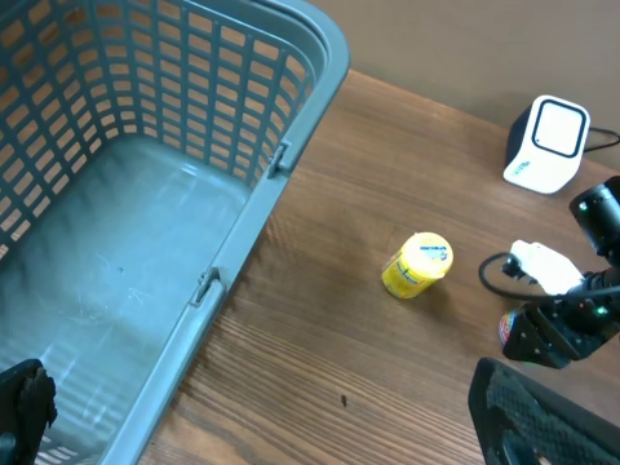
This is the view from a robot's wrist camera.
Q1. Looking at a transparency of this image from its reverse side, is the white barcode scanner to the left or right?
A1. left

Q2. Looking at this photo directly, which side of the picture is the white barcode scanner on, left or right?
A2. right

